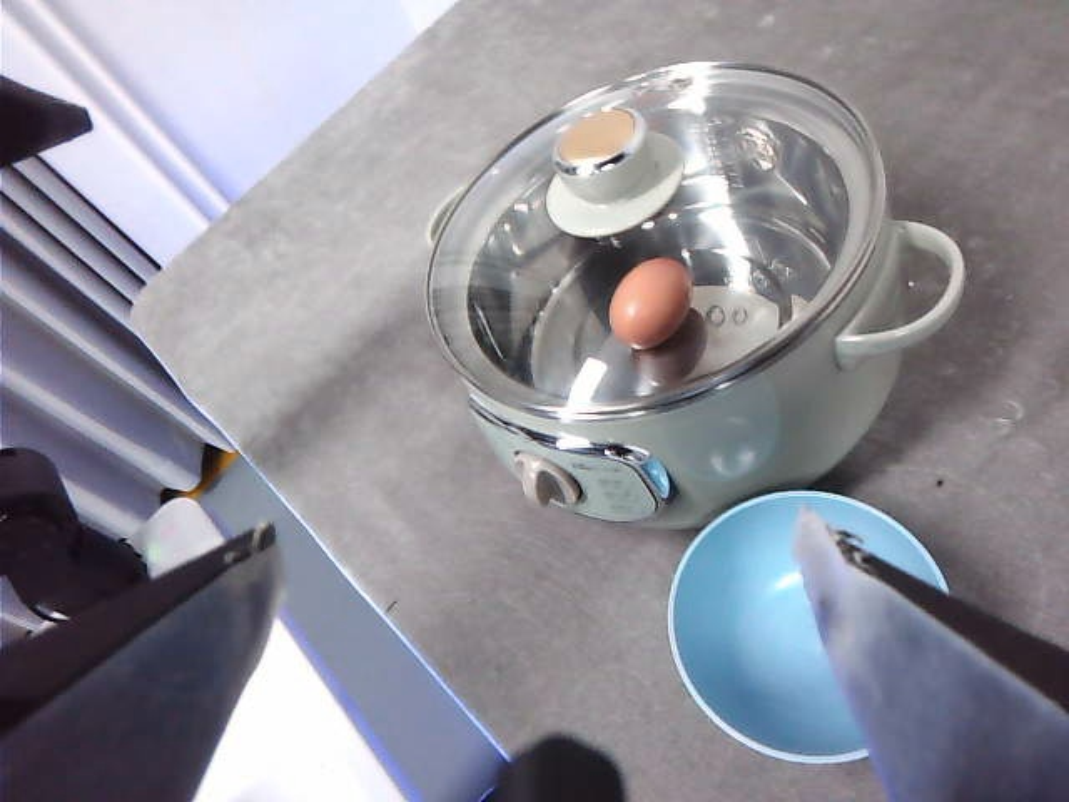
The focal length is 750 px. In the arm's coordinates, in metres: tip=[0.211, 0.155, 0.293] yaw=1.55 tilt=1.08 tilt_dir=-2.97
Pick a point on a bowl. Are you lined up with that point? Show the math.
Bowl: at (785, 627)
Spot straight below the gripper: below the picture
Error right in the picture ≈ 0.036 m
Error up in the picture ≈ 0.086 m
Picture right, in the arm's axes = (cos(yaw), sin(yaw)) = (cos(1.55), sin(1.55)) = (0.021, 1.000)
Picture up, in the arm's axes = (-sin(yaw), cos(yaw)) = (-1.000, 0.021)
Move = error right × picture right + error up × picture up = 0.036 × (0.021, 1.000) + 0.086 × (-1.000, 0.021) = (-0.085, 0.038) m
Goal = tip + move = (0.211, 0.155) + (-0.085, 0.038) = (0.126, 0.193) m
Length of the move = √((-0.085)² + 0.038²) = 0.093 m
Lined up (within 0.02 m)? 0.093 ≥ 0.02, so no
